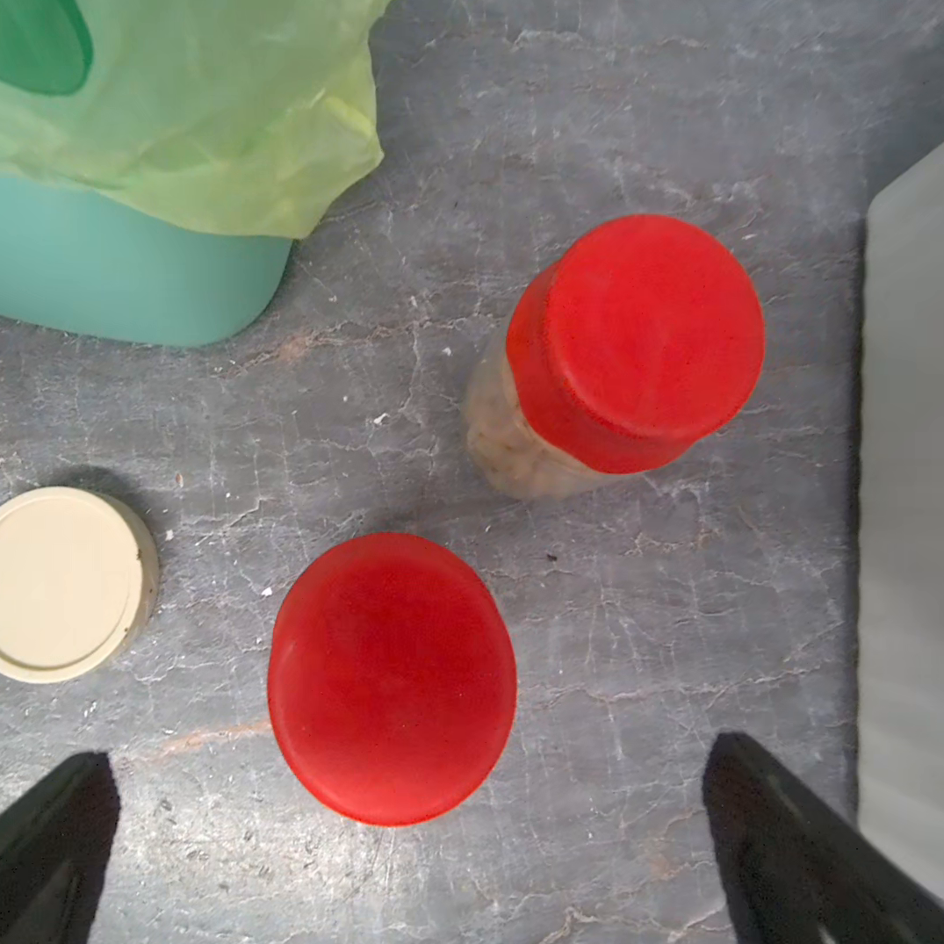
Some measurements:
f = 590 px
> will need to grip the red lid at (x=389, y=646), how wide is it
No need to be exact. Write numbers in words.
Sixty-six millimetres.
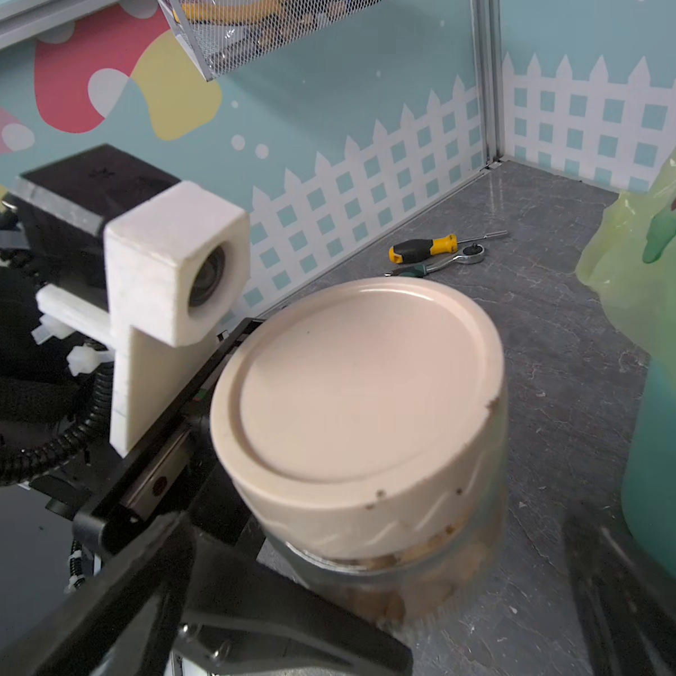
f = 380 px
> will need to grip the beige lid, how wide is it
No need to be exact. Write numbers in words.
Seventy-three millimetres.
